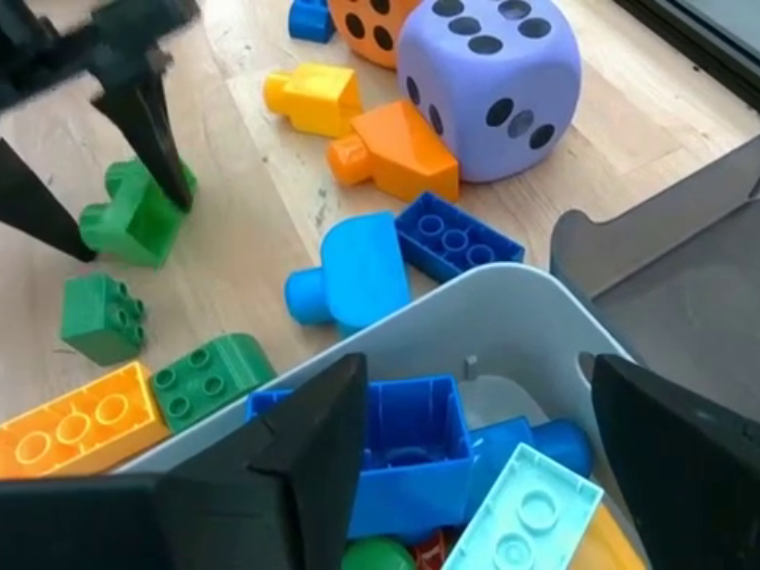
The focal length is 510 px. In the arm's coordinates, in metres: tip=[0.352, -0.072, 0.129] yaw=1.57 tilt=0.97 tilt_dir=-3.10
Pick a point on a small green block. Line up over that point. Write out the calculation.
Small green block: at (100, 309)
Where the gripper would land: (481, 475)
Offset right in the picture ≈ -0.170 m
Offset up in the picture ≈ 0.078 m
Picture right, in the arm's axes = (cos(yaw), sin(yaw)) = (cos(1.57), sin(1.57)) = (0.001, 1.000)
Picture up, in the arm's axes = (-sin(yaw), cos(yaw)) = (-1.000, 0.001)
Move = offset right * picture right + offset up * picture up = -0.170 * (0.001, 1.000) + 0.078 * (-1.000, 0.001) = (-0.078, -0.170) m
New position = tip + move = (0.352, -0.072) + (-0.078, -0.170) = (0.274, -0.242) m
Distance to move = sqrt((-0.078)^2 + (-0.170)^2) = 0.187 m
Lined up to begin with (within 0.02 m)? 0.187 >= 0.02, so no
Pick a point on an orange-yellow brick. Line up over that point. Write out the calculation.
Orange-yellow brick: at (76, 420)
Where the gripper would land: (481, 475)
Offset right in the picture ≈ -0.169 m
Offset up in the picture ≈ 0.030 m
Picture right, in the arm's axes = (cos(yaw), sin(yaw)) = (cos(1.57), sin(1.57)) = (0.001, 1.000)
Picture up, in the arm's axes = (-sin(yaw), cos(yaw)) = (-1.000, 0.001)
Move = offset right * picture right + offset up * picture up = -0.169 * (0.001, 1.000) + 0.030 * (-1.000, 0.001) = (-0.030, -0.169) m
New position = tip + move = (0.352, -0.072) + (-0.030, -0.169) = (0.322, -0.241) m
Distance to move = sqrt((-0.030)^2 + (-0.169)^2) = 0.172 m
Lined up to begin with (within 0.02 m)? 0.172 >= 0.02, so no
